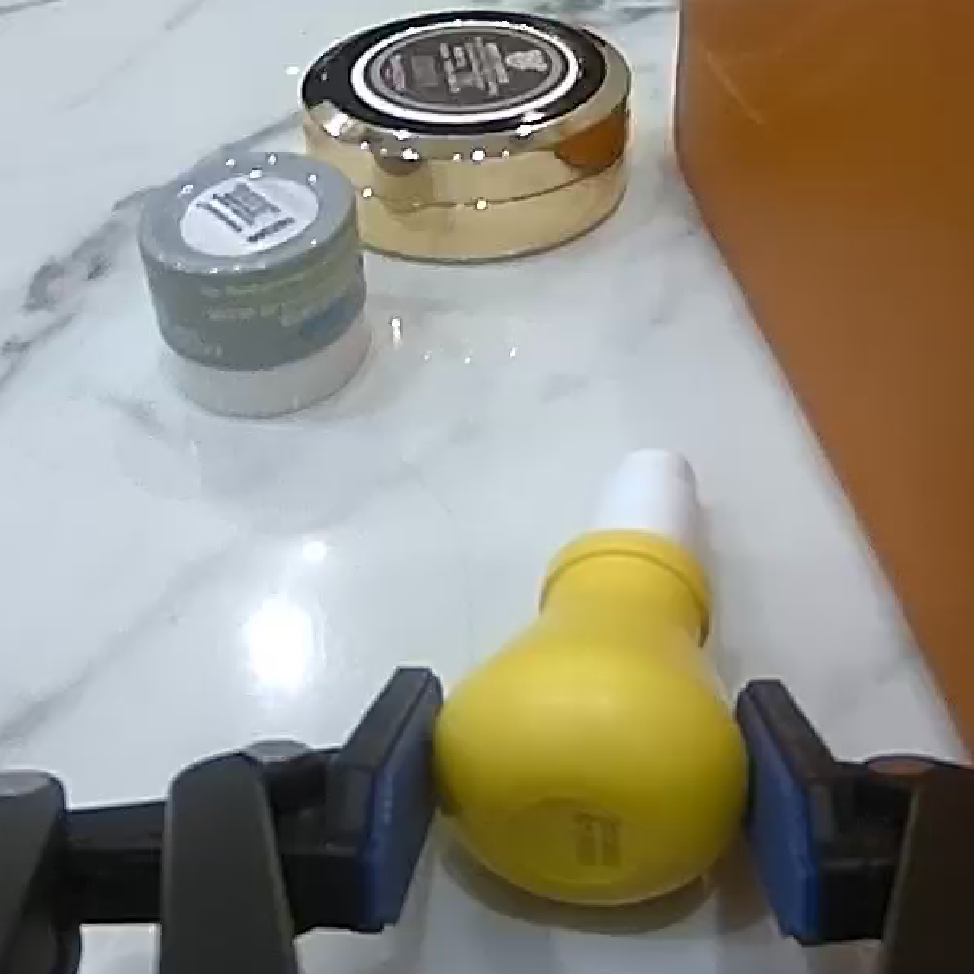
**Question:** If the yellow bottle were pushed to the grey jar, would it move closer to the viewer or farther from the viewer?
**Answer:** Farther.

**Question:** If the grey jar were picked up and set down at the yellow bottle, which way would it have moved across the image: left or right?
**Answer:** Right.

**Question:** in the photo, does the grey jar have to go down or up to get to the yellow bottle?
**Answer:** Down.

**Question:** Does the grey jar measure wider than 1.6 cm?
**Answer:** Yes.

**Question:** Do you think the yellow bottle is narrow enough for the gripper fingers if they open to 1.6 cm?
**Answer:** No.

